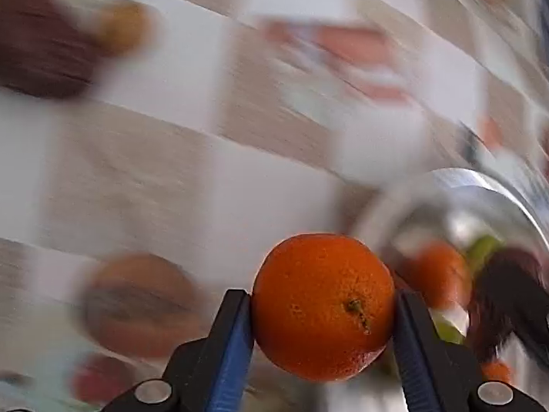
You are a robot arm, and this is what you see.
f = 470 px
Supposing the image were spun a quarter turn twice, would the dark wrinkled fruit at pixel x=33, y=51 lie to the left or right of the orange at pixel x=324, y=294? Right
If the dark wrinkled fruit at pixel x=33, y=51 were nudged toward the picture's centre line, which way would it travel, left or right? Right
